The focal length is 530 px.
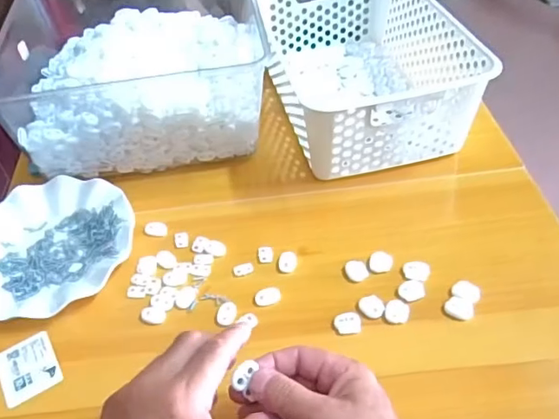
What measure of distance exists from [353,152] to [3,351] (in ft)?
1.298

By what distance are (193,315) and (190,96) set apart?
239 millimetres

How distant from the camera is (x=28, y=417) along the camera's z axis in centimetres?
42.7

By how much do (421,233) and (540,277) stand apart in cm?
11.1

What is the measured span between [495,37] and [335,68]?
1617 mm

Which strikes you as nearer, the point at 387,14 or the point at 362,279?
the point at 362,279

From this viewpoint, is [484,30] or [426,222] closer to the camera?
[426,222]

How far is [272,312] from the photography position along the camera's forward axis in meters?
0.488

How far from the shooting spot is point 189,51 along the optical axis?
0.620m

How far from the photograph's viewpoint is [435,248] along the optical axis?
0.519 metres

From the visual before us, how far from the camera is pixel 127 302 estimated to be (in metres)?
0.497

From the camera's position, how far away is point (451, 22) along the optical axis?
0.613 m

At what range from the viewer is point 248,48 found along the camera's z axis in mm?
628

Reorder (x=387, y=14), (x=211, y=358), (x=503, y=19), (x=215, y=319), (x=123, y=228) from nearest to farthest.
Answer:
1. (x=211, y=358)
2. (x=215, y=319)
3. (x=123, y=228)
4. (x=387, y=14)
5. (x=503, y=19)

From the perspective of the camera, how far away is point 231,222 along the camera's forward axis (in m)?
0.566

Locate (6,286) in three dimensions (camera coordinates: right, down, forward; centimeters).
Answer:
(-27.3, 7.7, 50.8)

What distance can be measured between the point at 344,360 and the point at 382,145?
0.884ft

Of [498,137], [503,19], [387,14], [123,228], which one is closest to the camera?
[123,228]

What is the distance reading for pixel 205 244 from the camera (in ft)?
1.780

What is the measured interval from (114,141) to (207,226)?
0.461ft

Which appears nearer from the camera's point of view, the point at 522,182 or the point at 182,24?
the point at 522,182

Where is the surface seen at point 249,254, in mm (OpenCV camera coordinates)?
(-31, 46, 531)

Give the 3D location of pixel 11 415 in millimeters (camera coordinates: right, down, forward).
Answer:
(-226, 174, 428)
